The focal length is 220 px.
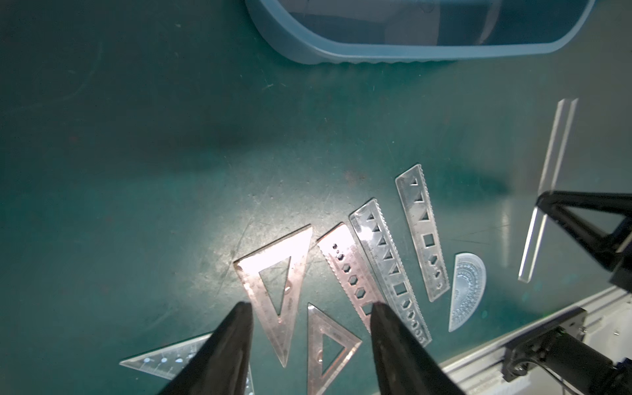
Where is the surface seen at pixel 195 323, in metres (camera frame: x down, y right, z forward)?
(0.098, -0.094, 0.176)

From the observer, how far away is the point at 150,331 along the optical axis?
167 mm

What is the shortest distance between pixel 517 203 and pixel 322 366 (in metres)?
0.30

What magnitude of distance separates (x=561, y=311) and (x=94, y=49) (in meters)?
0.68

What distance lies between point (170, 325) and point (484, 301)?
0.37 metres

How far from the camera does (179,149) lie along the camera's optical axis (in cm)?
14.7

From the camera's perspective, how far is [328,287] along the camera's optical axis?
0.693 ft

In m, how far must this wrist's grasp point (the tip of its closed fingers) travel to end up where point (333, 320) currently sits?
0.15

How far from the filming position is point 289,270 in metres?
0.19

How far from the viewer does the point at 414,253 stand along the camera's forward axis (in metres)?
0.24

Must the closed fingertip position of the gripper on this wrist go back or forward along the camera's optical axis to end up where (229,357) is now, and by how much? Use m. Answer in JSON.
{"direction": "back", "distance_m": 0.028}

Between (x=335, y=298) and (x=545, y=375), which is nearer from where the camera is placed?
(x=335, y=298)

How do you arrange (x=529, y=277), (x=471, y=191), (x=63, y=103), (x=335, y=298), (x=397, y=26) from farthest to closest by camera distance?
(x=529, y=277) → (x=471, y=191) → (x=335, y=298) → (x=397, y=26) → (x=63, y=103)

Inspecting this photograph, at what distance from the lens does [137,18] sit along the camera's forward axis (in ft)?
0.41

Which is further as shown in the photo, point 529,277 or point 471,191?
point 529,277

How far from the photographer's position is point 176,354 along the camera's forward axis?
0.18 metres

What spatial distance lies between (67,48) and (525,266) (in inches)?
20.28

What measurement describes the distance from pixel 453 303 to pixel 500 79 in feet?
0.81

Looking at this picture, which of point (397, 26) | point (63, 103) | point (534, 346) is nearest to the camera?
point (63, 103)

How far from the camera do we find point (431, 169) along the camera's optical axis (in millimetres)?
221

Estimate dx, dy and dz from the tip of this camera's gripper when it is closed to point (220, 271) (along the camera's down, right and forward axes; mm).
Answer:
(8, -73, 78)

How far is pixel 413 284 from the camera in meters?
0.25

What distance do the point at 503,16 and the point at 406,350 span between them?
0.27 metres

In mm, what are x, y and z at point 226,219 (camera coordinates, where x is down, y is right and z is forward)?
(20, -65, 166)

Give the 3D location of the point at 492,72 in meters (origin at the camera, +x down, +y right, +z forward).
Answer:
(-0.112, 0.180, 0.221)

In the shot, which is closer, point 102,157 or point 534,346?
point 102,157

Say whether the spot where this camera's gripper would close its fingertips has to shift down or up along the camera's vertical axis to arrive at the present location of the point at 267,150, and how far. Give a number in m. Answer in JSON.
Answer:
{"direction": "up", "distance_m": 0.079}
